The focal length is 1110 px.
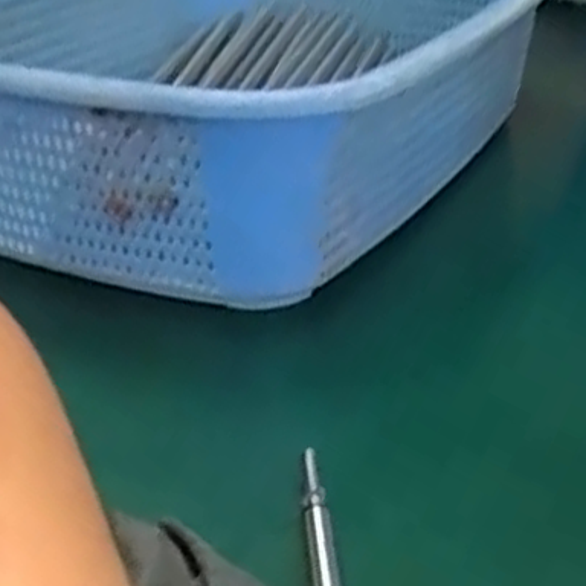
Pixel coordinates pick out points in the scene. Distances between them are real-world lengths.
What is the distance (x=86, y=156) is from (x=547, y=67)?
1.166 ft

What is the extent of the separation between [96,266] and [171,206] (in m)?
0.046

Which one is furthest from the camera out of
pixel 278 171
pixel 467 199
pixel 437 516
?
pixel 437 516

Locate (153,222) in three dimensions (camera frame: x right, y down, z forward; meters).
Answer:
(-0.048, -0.024, 0.386)

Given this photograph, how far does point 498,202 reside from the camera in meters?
0.663

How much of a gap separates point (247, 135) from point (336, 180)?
42 mm

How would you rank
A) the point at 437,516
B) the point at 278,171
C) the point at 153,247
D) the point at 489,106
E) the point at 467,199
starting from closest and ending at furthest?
the point at 278,171 < the point at 153,247 < the point at 489,106 < the point at 467,199 < the point at 437,516

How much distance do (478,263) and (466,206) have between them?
41mm

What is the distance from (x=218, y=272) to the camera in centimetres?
39.0

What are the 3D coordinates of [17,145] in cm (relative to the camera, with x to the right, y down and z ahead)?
(-9.4, -5.0, 38.7)

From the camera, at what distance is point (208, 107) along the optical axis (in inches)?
13.31

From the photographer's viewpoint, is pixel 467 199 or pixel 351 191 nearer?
pixel 351 191

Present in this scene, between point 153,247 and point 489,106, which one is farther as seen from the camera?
point 489,106

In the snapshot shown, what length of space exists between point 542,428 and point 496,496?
0.061 meters

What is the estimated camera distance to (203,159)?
0.356 metres

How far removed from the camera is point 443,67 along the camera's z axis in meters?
0.397

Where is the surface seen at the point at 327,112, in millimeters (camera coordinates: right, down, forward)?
(11, -56, 348)

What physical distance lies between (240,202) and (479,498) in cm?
43.1

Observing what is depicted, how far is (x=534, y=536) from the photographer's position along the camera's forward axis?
0.720 m

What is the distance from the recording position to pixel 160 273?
399 millimetres

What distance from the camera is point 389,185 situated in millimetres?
424

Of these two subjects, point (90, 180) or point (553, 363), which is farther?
point (553, 363)

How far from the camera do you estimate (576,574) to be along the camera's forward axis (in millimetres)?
703
